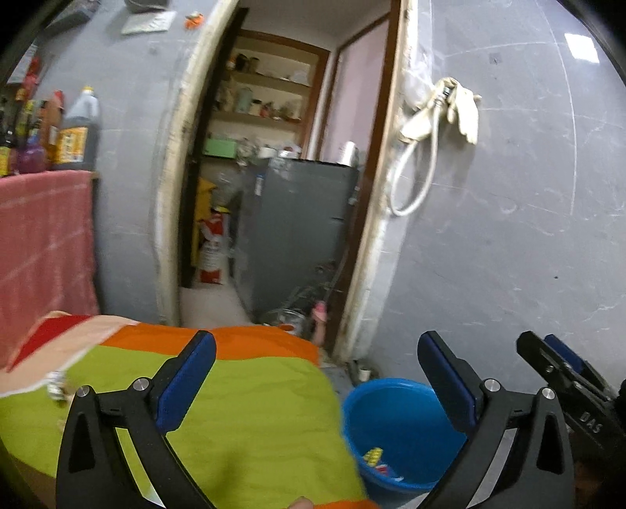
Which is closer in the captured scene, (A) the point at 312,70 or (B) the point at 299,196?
(B) the point at 299,196

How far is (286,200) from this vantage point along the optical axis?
106.7 cm

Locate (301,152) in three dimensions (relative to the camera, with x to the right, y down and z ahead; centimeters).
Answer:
(-10.8, -91.0, 180.7)

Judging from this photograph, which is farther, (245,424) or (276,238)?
(276,238)

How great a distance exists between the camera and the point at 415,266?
83.6 cm

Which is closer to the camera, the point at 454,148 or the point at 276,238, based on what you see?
the point at 454,148

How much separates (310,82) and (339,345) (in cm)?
203.4

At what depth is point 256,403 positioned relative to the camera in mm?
232

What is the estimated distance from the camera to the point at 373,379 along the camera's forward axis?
958mm

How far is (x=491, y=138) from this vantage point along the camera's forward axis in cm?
51.0

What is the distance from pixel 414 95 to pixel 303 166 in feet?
1.945

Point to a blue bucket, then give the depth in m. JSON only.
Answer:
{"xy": [391, 415], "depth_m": 0.444}

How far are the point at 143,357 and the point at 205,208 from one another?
1397mm

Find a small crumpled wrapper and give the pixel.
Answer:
(57, 386)

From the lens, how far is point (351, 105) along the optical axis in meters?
1.315

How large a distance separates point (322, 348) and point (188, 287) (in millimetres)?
958

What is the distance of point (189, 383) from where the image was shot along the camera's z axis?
0.077m

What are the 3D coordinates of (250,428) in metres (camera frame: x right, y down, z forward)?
(-0.065, 0.169, 0.197)

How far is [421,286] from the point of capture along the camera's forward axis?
0.802 meters
